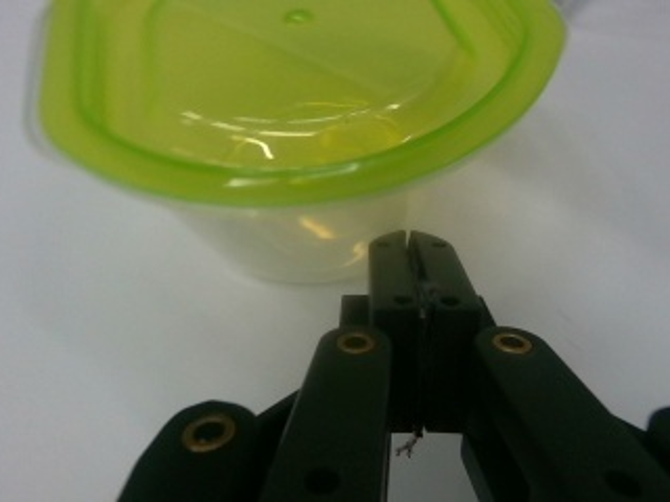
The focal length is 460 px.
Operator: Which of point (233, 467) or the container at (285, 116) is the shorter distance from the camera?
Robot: point (233, 467)
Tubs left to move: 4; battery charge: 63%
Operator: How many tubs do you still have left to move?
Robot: 4 tubs
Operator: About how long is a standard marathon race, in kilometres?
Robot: About 42 kilometres
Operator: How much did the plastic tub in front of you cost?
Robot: I can't tell its price from the photo.
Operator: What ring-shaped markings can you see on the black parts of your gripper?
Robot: Brass-coloured rings around holes
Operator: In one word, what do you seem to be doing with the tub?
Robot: Reaching
